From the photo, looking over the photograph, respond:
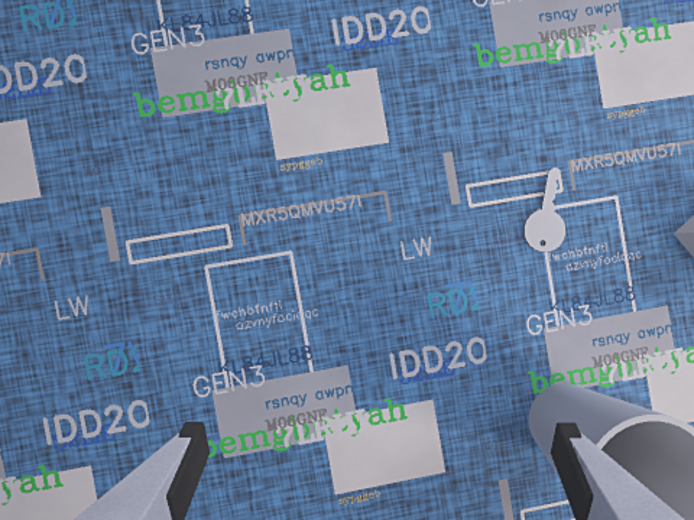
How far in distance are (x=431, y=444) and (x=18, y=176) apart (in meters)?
0.298

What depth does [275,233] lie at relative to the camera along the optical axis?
323 mm

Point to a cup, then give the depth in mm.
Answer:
(636, 448), 280 mm

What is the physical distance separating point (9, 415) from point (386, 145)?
0.279 m

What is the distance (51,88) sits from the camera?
32.3 cm

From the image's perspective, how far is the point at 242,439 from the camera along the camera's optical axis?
324 millimetres

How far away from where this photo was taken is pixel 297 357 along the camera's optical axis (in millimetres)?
324

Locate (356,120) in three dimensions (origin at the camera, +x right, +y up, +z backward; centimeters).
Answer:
(0.6, 8.7, -32.2)

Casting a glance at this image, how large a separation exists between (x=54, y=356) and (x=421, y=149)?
255 millimetres

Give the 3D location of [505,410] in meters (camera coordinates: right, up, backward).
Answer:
(0.101, -0.096, -0.323)

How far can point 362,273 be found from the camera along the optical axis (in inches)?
12.72

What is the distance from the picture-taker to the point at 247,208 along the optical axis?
0.323 metres

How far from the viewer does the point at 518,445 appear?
0.324 meters

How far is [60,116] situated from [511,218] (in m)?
0.281

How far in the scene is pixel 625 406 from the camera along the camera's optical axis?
24.5cm

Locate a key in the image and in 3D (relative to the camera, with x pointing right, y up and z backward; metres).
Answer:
[545, 220], at (0.126, 0.025, -0.319)
